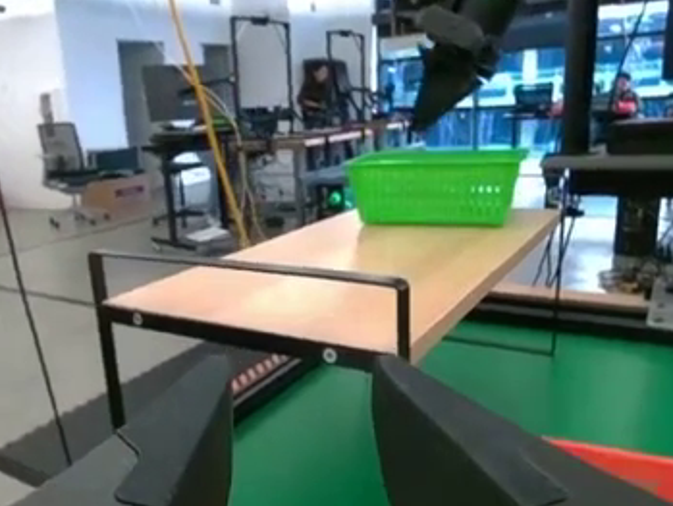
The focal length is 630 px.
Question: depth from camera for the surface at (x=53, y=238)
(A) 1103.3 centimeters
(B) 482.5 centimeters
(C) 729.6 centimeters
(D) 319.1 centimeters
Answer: (B) 482.5 centimeters

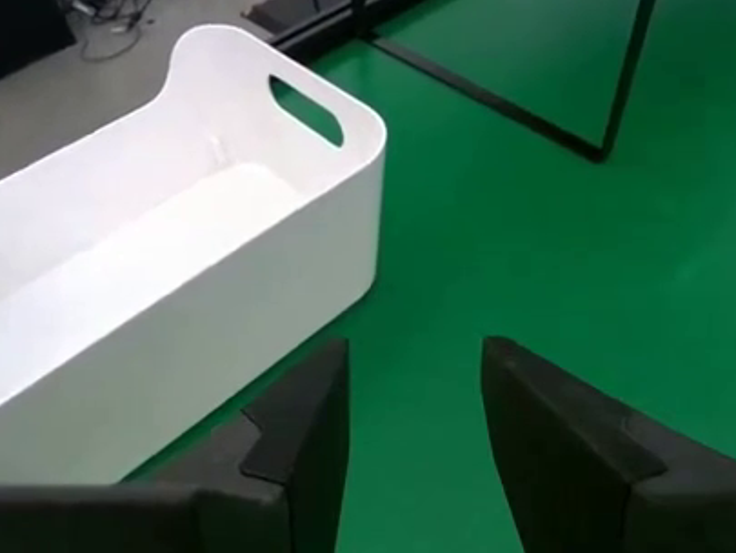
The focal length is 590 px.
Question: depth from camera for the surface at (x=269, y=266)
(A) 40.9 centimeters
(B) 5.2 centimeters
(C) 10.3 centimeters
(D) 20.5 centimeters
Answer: (D) 20.5 centimeters

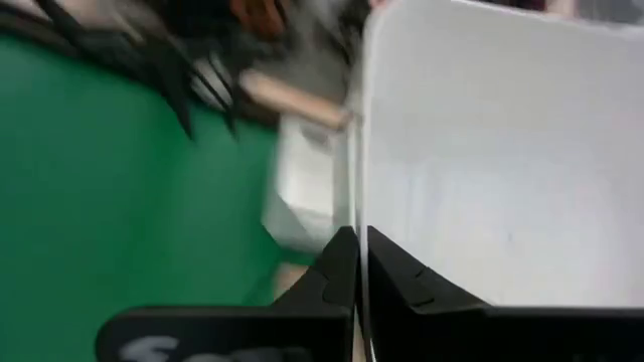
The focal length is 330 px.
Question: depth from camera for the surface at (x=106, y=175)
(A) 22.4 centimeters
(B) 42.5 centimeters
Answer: (B) 42.5 centimeters

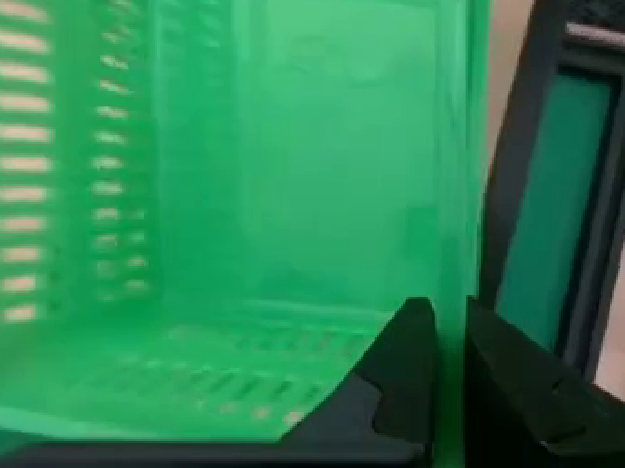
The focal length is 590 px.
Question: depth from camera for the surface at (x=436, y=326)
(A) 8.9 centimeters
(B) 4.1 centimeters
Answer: (A) 8.9 centimeters

